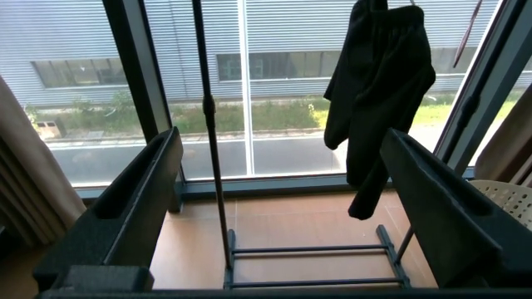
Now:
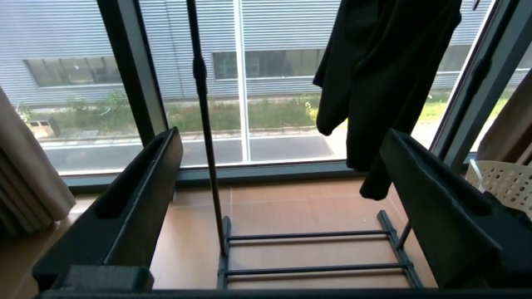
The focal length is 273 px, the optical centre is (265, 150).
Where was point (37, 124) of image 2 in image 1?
[44, 124]
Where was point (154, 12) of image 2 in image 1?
[159, 15]
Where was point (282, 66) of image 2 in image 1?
[285, 68]
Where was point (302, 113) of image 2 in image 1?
[306, 115]
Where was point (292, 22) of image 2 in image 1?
[296, 25]
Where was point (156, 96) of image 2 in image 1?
[161, 98]
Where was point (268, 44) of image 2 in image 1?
[273, 46]
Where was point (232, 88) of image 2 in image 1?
[236, 89]
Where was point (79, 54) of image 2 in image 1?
[85, 56]
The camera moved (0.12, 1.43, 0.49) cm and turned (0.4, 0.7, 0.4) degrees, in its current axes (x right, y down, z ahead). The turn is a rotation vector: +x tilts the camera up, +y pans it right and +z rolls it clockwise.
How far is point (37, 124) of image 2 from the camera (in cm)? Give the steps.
In image 1: (44, 124)
Lens distortion: small
Without the rotation = (44, 124) rotated by (-0.4, -0.7, -0.4) degrees = (38, 127)
Parallax in y = 127 − 124 = 3 px, too small to triangulate
Depth by eye ≈ 112.7 cm
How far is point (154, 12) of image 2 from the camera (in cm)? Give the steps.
In image 1: (159, 15)
Lens distortion: small
Without the rotation = (159, 15) rotated by (-0.4, -0.7, -0.4) degrees = (155, 17)
Parallax in y = 17 − 12 = 5 px, too small to triangulate
Depth by eye ≈ 90.9 cm
